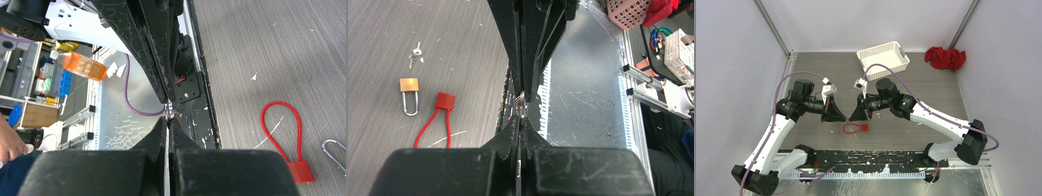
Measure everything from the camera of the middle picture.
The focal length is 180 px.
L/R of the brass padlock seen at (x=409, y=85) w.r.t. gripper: Left.
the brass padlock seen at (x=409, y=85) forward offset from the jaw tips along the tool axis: 15.2 centimeters.
